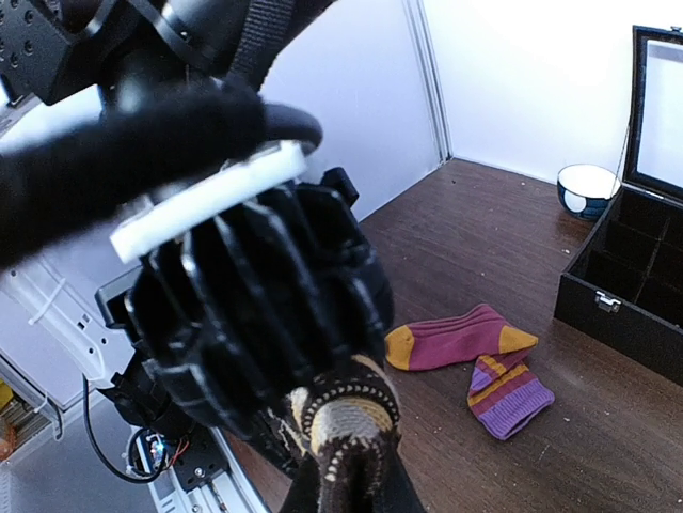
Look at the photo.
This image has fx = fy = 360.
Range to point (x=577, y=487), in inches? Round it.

Its depth is about 10 in.

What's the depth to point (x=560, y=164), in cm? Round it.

About 61 cm from the camera.

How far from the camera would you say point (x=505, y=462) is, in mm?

Maybe 293 mm.

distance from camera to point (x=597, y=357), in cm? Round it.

Point (x=597, y=357) sits about 34 cm away.

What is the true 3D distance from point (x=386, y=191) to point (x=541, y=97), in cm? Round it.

About 37 cm, straight-line.

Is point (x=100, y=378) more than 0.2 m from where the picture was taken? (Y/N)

Y

